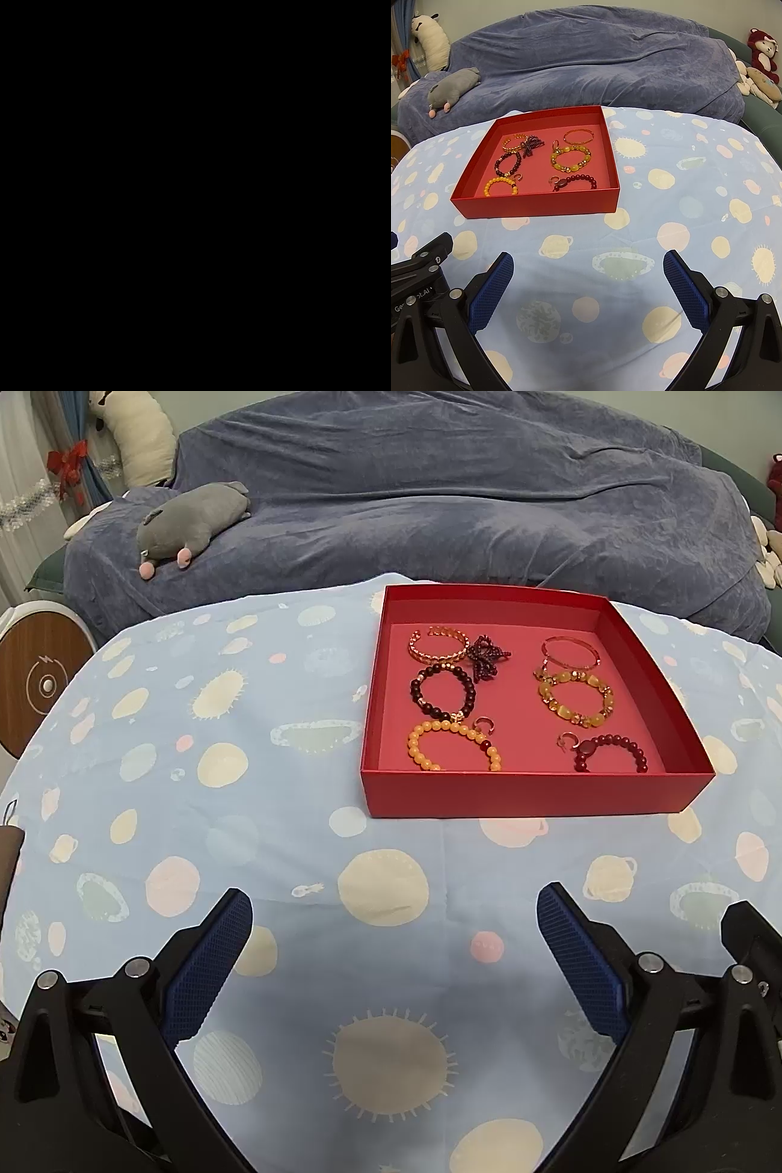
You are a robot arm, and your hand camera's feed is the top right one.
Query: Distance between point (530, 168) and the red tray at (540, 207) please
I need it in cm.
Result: Approximately 11.1 cm.
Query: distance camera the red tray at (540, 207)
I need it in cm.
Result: Approximately 23.8 cm.
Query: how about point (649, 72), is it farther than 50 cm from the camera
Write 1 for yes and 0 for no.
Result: 1
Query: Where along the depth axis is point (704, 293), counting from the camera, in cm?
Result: Approximately 5.9 cm.
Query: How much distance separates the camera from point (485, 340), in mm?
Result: Approximately 146 mm.
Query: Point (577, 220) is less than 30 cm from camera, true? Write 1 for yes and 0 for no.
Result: 1
